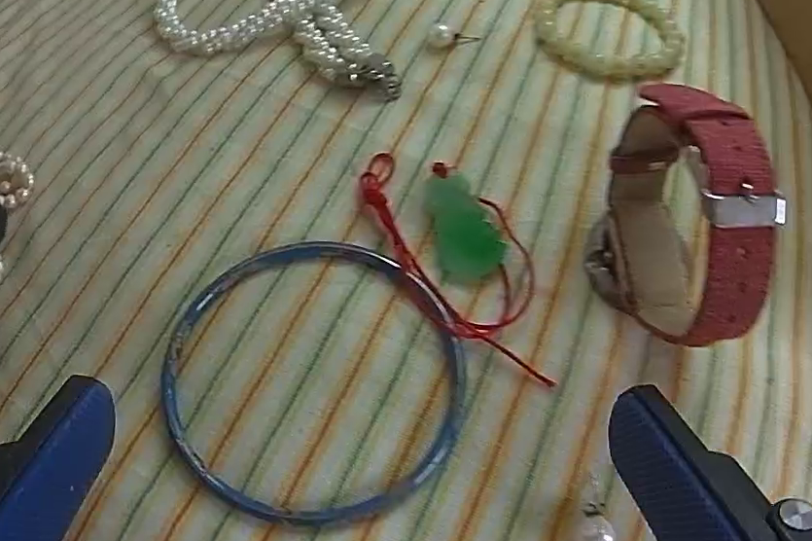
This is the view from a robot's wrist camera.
If the picture were rotated 270 degrees clockwise, would the jade pendant appear above or below the pearl earring?

Below

Compared with the pearl earring, does the jade pendant have more room between it and the photo's top edge?

No

Would a robot be mistaken if it reported that the pearl earring appears right of the jade pendant in the camera image?

No

Using top-left origin pixel coordinates, which of the pearl earring or the jade pendant has the maximum vertical coordinate?

The pearl earring

